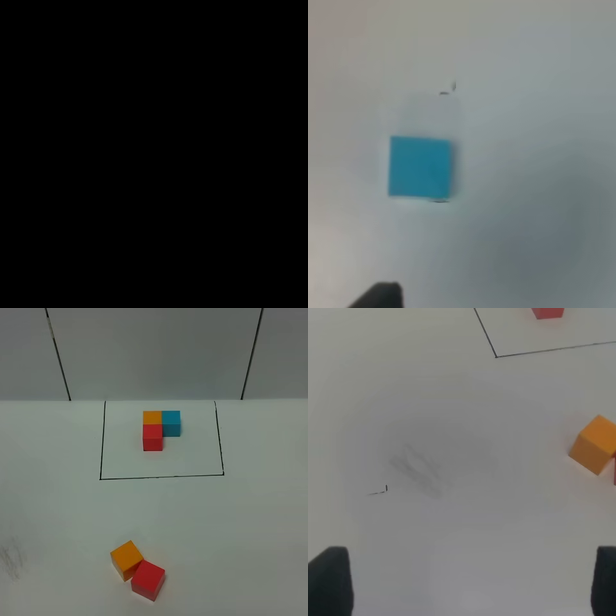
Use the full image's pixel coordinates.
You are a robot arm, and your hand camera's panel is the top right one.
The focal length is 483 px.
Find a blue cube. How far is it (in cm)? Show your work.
Location: (420, 167)
Opposite edges: (389, 166), (452, 170)
Span in the image = √((452 - 389)² + (170 - 166)²) = 63 px
Physical span ≈ 4.2 cm
Depth = focal length · physical span / span in the image = 483 · 4.2 / 63 = 32.2 cm
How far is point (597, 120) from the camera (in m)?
0.408
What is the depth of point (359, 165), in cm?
35.9
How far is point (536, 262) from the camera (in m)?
0.381
